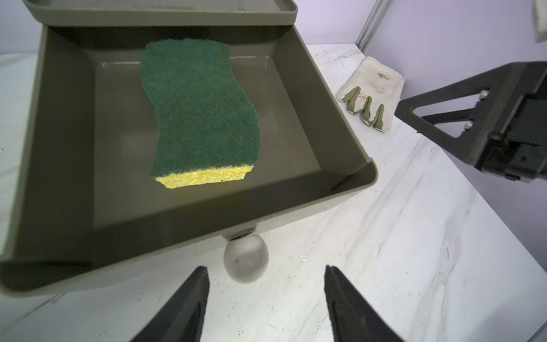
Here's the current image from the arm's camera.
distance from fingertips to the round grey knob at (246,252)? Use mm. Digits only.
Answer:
24
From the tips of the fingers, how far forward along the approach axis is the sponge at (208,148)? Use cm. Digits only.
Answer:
5.6
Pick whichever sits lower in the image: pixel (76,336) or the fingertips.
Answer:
pixel (76,336)
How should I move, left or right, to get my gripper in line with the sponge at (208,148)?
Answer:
left
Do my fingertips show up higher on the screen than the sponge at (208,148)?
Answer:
no
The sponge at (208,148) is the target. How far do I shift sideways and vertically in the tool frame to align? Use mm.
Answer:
left by 40 and up by 41
